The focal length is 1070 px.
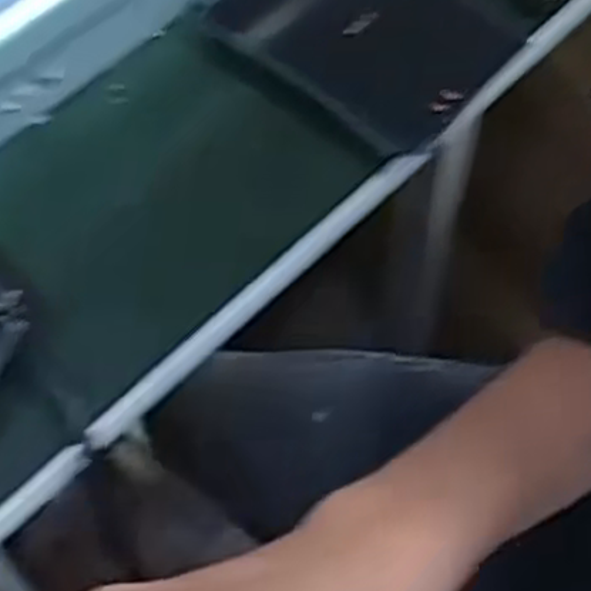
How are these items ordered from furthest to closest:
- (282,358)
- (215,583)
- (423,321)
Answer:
(423,321) → (282,358) → (215,583)

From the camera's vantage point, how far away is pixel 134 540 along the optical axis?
1.072 meters

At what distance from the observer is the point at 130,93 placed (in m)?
0.561

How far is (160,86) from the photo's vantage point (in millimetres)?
561

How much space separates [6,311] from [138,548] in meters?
0.656

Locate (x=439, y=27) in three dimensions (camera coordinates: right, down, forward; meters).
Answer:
(0.076, -0.141, 0.560)

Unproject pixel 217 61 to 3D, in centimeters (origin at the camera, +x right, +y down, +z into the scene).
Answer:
(-4.1, -12.3, 56.1)

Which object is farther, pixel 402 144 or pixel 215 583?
pixel 402 144

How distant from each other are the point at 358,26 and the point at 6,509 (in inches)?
11.68

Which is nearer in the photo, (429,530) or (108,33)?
(429,530)

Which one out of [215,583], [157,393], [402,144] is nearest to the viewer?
[215,583]

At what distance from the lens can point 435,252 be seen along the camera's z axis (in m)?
0.866

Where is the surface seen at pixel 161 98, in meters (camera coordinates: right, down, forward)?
(-0.070, -0.103, 0.559)

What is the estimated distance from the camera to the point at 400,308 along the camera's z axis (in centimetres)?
88.4

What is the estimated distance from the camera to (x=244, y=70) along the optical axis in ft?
1.824

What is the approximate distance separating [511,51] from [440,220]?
0.995ft

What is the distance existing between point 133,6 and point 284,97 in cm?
8.9

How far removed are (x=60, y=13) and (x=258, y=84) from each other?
11.0 centimetres

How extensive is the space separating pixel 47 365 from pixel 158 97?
154 mm

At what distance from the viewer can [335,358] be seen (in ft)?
2.450

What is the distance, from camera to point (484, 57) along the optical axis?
1.802ft

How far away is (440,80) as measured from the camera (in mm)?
544

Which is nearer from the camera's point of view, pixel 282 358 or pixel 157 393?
pixel 157 393
